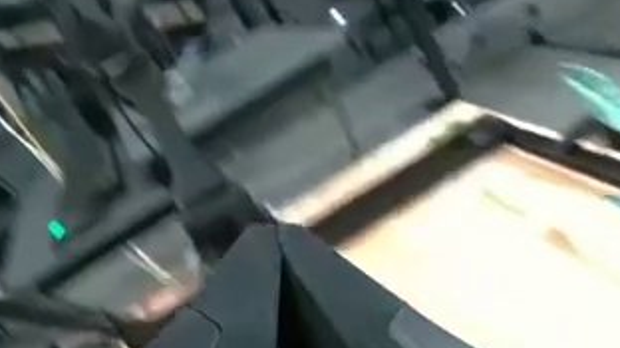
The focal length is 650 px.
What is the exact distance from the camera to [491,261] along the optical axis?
0.702 metres

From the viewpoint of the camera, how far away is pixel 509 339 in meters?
0.596

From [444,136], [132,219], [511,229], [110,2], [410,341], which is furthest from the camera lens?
[132,219]

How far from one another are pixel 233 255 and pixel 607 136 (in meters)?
0.762

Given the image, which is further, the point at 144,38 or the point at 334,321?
the point at 144,38

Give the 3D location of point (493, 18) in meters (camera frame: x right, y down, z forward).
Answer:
(1.070, -0.925, 3.969)

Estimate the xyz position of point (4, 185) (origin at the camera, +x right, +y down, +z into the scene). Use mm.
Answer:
(-1816, 76, 3631)

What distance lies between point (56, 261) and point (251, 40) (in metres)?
0.780

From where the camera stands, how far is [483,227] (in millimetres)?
761

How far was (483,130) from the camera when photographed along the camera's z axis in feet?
3.040

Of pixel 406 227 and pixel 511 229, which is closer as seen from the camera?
pixel 511 229

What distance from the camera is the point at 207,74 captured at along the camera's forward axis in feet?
5.135

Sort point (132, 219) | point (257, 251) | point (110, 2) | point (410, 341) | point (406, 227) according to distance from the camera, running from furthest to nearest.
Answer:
point (132, 219), point (406, 227), point (110, 2), point (257, 251), point (410, 341)

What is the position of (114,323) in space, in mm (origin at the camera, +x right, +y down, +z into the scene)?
(-259, 196, 831)

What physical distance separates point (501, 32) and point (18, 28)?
3670 mm

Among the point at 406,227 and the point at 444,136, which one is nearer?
the point at 406,227

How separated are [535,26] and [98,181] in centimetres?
310.2

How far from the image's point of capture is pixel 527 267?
2.199ft

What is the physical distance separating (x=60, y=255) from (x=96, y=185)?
201 mm

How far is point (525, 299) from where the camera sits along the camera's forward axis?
0.632m

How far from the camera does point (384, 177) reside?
0.953 metres

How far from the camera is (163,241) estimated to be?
1.194 metres
